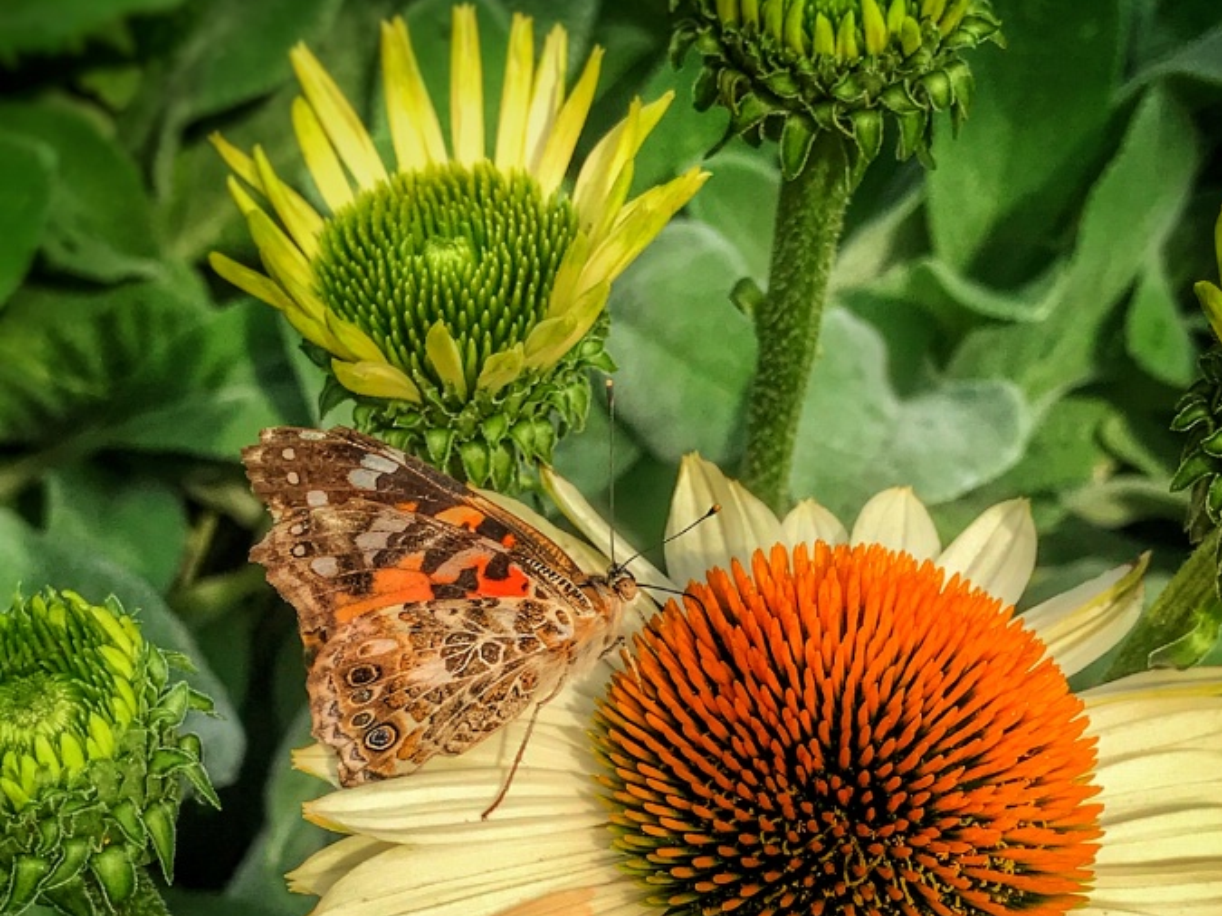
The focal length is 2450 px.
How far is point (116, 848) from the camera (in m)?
0.18
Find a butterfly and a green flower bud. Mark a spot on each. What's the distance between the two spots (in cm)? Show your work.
Butterfly: at (419, 601), depth ≈ 19.4 cm
Green flower bud: at (457, 248), depth ≈ 19.9 cm
Offset across the image ≈ 2.9 cm
Depth offset = 19.9 − 19.4 = 0.5 cm
Distance = √(offset across the image² + depth offset²) = √(2.9² + 0.5²) = 2.9 cm
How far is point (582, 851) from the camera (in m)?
0.20
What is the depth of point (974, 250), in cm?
25.1
